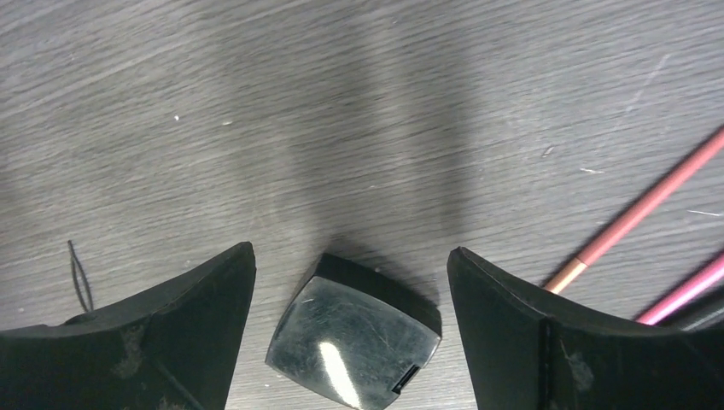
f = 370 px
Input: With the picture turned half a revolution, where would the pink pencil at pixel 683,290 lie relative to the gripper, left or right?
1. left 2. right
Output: 1
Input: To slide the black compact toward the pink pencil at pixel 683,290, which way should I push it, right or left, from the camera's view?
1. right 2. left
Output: 1
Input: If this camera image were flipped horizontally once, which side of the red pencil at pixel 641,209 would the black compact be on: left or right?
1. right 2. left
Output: 1
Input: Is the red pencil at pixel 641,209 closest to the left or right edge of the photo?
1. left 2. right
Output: 2
